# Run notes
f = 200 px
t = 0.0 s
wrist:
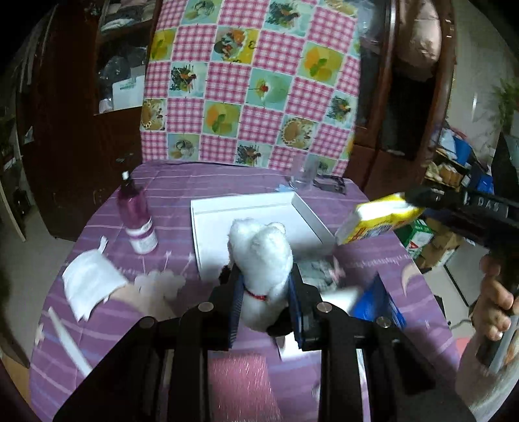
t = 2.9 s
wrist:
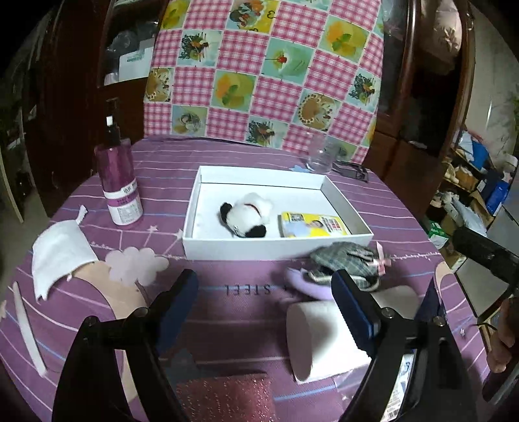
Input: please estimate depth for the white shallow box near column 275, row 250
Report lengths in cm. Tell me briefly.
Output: Somewhere near 24.4 cm.
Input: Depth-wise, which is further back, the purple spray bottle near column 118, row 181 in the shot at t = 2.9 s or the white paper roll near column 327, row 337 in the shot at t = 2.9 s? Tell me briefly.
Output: Looks like the purple spray bottle.
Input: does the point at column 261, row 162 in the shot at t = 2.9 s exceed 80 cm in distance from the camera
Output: No
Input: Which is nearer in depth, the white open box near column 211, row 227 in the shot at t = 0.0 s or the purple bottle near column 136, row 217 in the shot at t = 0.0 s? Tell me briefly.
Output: The closer one is the purple bottle.
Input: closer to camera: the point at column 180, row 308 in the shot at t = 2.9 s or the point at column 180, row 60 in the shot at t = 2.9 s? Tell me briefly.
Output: The point at column 180, row 308 in the shot at t = 2.9 s.
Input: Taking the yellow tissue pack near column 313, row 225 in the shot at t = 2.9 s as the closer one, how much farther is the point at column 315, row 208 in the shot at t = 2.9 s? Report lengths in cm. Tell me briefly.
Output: My estimate is 8.2 cm.
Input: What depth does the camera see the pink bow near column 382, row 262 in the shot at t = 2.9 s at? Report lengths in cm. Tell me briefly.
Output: 17.3 cm, roughly.
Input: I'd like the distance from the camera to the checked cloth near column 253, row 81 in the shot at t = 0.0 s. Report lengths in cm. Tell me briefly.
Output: Somewhere near 47.5 cm.
